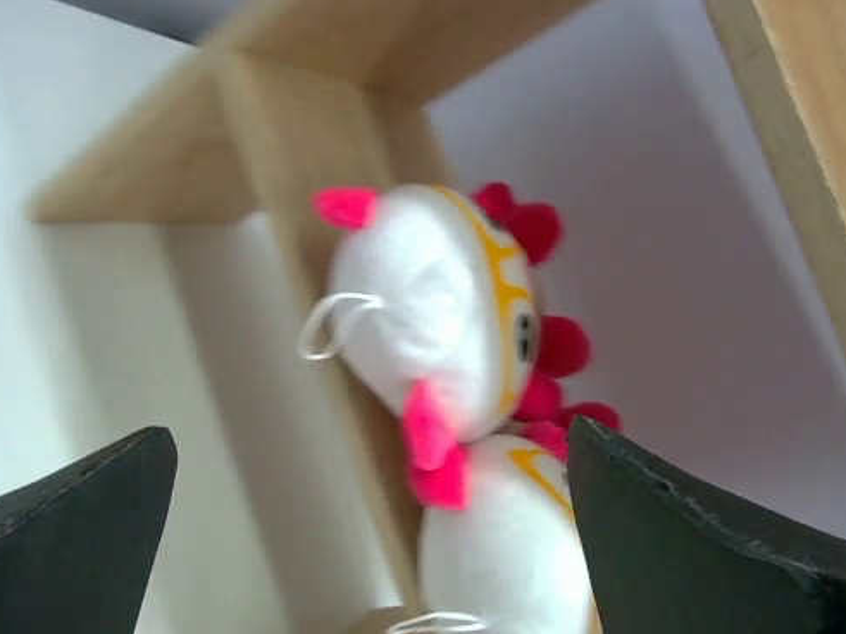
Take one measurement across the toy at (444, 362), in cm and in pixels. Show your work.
Physical size ~ 14.0 cm
Opposite edges: (444, 188), (444, 507)
Apparent size = 507 - 188 = 319 px
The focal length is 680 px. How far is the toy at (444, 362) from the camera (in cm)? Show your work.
Distance = focal length * physical size / apparent size = 680 * 14.0 / 319 = 29.8 cm
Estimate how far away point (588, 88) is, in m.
0.511
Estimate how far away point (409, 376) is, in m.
0.299
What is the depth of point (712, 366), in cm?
48.7
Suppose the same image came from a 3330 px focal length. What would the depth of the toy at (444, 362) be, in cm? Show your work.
Distance = focal length * physical size / apparent size = 3330 * 14.0 / 319 = 146.1 cm
